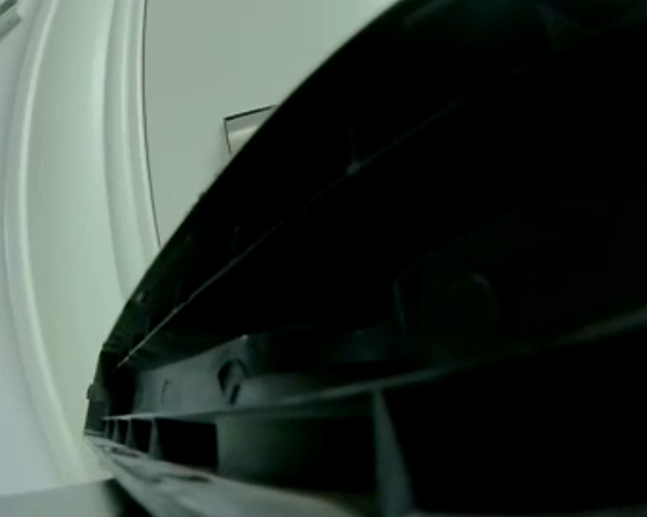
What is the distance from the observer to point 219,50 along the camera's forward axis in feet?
0.624

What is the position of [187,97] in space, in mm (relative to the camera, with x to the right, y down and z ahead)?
(-95, -117, 185)

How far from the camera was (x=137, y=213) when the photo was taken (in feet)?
0.567

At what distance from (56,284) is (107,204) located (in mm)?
63

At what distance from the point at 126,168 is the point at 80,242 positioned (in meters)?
0.059

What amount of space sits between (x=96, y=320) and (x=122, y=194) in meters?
0.085

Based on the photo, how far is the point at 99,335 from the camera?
0.497 feet

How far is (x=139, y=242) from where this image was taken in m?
0.170

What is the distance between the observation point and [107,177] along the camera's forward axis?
0.558ft

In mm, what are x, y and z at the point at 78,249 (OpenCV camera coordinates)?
(-160, -11, 156)

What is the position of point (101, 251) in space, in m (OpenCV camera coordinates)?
(-0.144, -0.008, 0.161)

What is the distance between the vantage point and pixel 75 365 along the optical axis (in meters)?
0.143

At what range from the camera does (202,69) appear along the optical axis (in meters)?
0.188

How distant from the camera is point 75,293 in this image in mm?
151

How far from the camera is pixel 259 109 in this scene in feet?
0.600

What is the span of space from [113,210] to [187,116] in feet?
0.265
